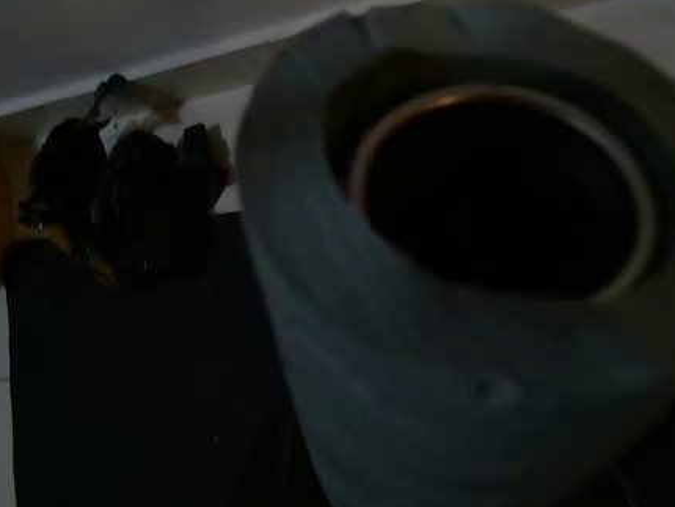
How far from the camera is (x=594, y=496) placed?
2.52 inches

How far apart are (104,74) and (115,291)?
0.927 ft

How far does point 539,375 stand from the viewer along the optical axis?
4.0cm

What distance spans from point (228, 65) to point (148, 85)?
0.352 ft

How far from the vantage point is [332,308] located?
0.045m

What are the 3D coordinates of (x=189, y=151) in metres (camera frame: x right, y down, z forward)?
(-0.169, -0.117, 0.748)

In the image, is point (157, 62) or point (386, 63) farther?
point (157, 62)

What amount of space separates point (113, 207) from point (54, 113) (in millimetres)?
152

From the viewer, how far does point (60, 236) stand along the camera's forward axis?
78.4cm

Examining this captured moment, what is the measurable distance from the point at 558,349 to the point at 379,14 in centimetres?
3.6

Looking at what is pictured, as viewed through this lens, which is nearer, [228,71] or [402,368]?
[402,368]

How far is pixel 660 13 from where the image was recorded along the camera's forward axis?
1.734 feet

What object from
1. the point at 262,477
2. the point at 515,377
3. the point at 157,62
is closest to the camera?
the point at 515,377

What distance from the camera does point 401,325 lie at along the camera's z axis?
0.144ft

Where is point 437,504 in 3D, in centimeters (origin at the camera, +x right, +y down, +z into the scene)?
(0.9, 2.2, 5.4)

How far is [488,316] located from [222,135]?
28.98 inches

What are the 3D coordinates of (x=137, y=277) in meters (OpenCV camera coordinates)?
(-0.242, 0.029, 0.790)

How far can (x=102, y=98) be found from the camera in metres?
0.714

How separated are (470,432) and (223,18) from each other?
1.923ft

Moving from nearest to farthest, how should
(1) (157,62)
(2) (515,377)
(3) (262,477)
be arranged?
(2) (515,377), (3) (262,477), (1) (157,62)

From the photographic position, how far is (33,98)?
2.420ft

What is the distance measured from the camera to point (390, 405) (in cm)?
4.5
